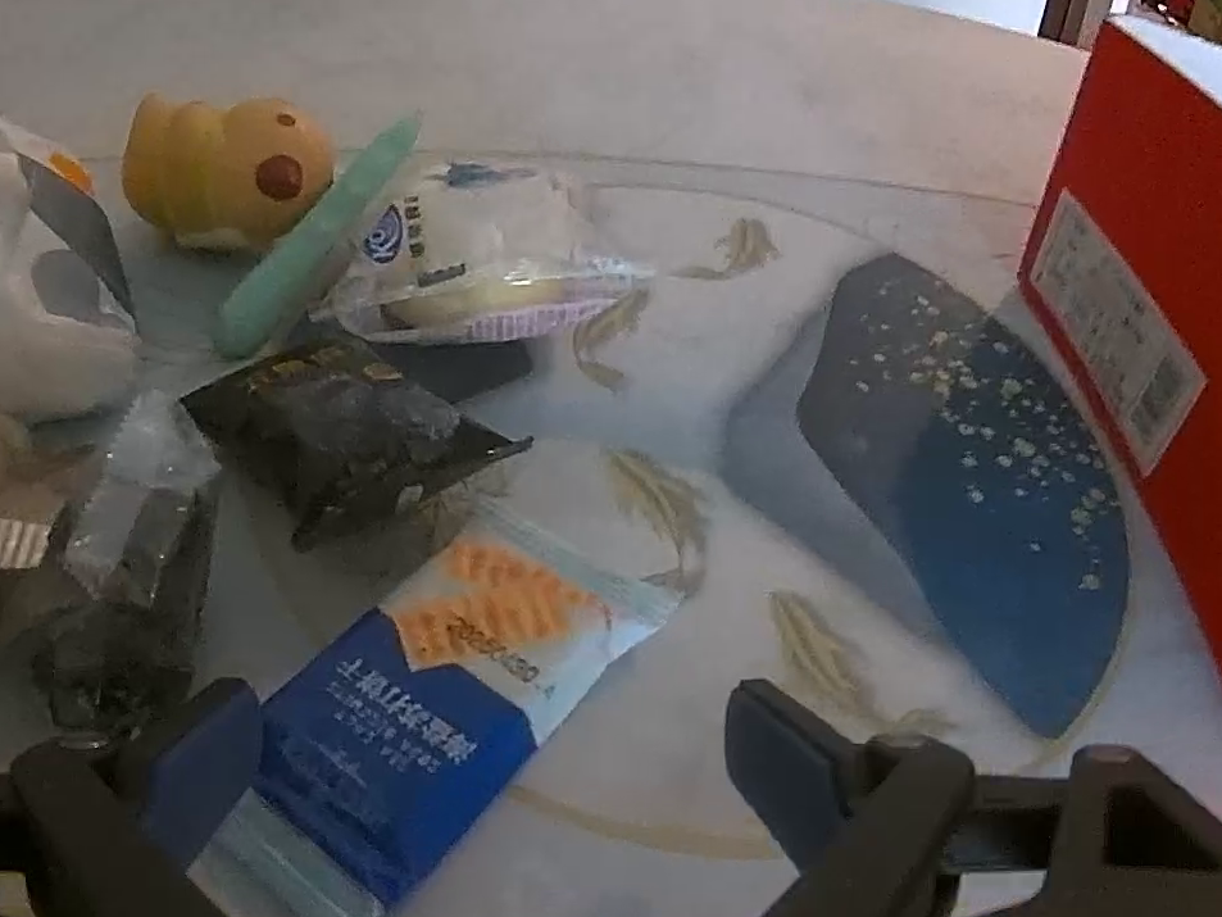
Q1. Is the blue packet more than 8 cm wide, edge to edge?
A1. Nope

Q2. I want to know how far the blue packet is from the camera. Measure in centimetres.
A2. Approximately 17.2 cm

